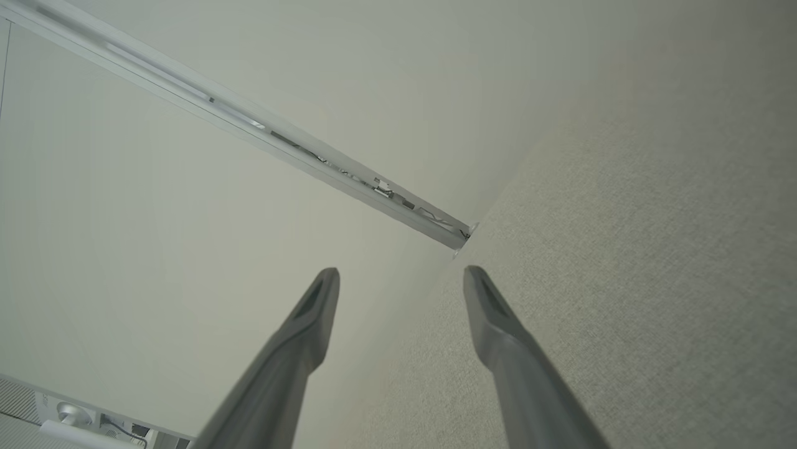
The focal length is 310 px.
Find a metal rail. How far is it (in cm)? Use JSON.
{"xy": [248, 131], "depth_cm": 64.1}
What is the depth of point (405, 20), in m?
0.577
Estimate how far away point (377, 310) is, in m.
0.803
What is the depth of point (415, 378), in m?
0.374
